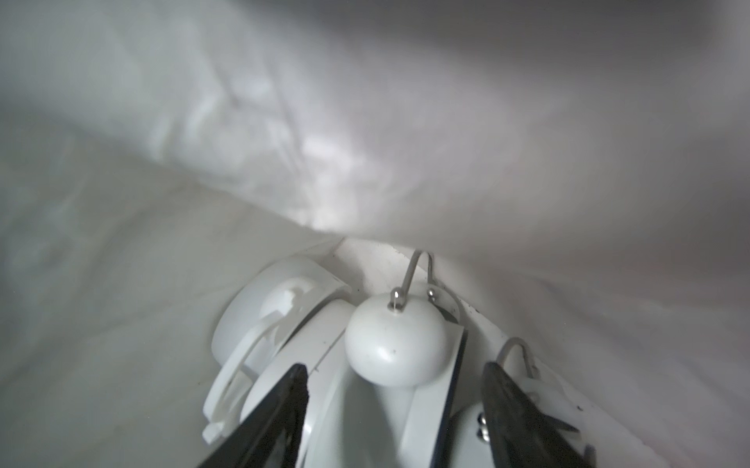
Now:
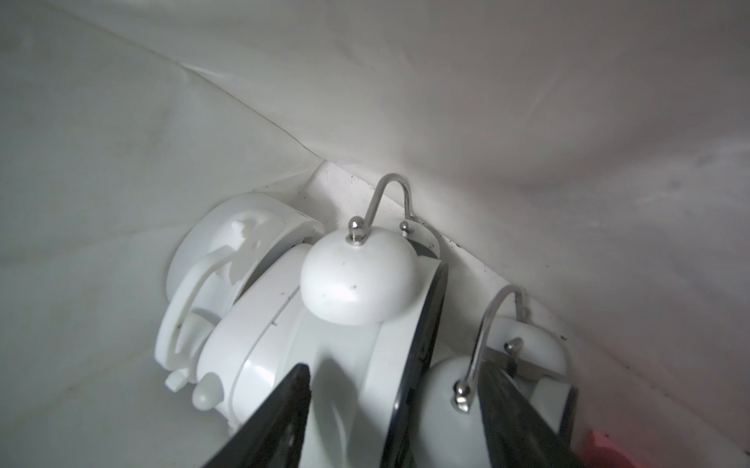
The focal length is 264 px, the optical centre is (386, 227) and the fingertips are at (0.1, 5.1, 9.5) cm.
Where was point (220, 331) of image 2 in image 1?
[258, 387]
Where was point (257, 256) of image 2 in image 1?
[298, 318]
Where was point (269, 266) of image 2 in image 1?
[305, 324]
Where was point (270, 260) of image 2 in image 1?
[306, 319]
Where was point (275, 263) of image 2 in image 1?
[310, 321]
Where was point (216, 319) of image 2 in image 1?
[255, 375]
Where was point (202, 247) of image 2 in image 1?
[253, 308]
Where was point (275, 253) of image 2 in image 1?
[311, 313]
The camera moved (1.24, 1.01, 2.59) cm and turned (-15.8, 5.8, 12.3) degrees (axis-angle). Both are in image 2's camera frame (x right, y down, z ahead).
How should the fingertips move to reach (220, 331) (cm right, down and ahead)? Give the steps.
Same point in image 1: (258, 387)
Lens distortion: small
Without the rotation = (258, 387) rotated by (15.8, -5.8, -12.3) degrees = (270, 328)
Disparity in x = 270 − 220 = 50 px
Pixels from centre = 270 − 386 = -116 px
Depth = (focal length × move right − pixels from centre × move ahead) / disparity = (264 × 1.24 − (-116) × 2.59) / 50 = (327.36 − (-300.44)) / 50 = 627.8 / 50 = 12.6 cm
Right of the camera ≈ -8.1 cm
Down from the camera ≈ 4.6 cm
Offset = (right, down, depth) − fingertips = (-8.1, 4.6, 12.6) − (0.1, 5.1, 9.5) = (-8.2, -0.5, 3.1) cm
Would closing now pinch that exact spot? no
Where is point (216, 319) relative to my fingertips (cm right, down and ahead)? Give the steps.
Same point in image 1: (255, 375)
Lens distortion: small
Without the rotation = (255, 375) rotated by (15.8, -5.8, -12.3) degrees = (264, 320)
Disparity in x = 264 − 216 = 48 px
Pixels from centre = 264 − 386 = -122 px
Depth = (focal length × move right − pixels from centre × move ahead) / disparity = (264 × 1.24 − (-122) × 2.59) / 48 = (327.36 − (-315.98)) / 48 = 643.34 / 48 = 13.4 cm
Right of the camera ≈ -8.7 cm
Down from the camera ≈ 4.4 cm
Offset = (right, down, depth) − fingertips = (-8.7, 4.4, 13.4) − (0.1, 5.1, 9.5) = (-8.8, -0.7, 3.9) cm
Would closing now pinch that exact spot? no
